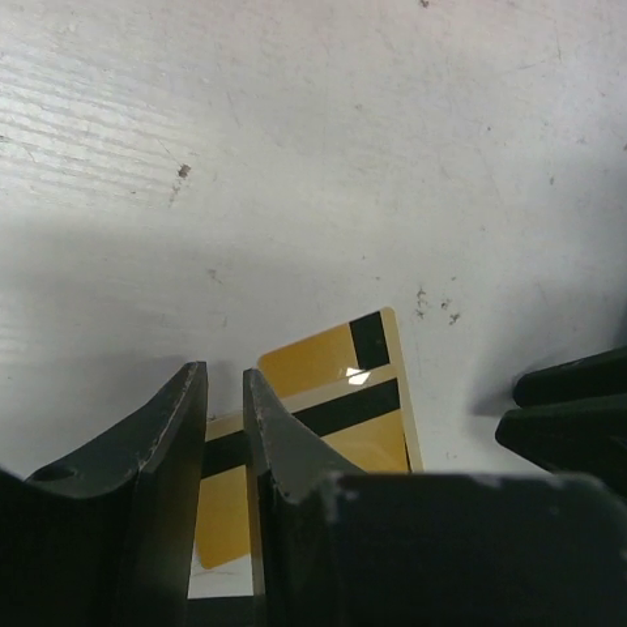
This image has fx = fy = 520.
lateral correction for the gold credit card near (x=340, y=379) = right
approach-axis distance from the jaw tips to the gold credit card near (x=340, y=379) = 18 millimetres
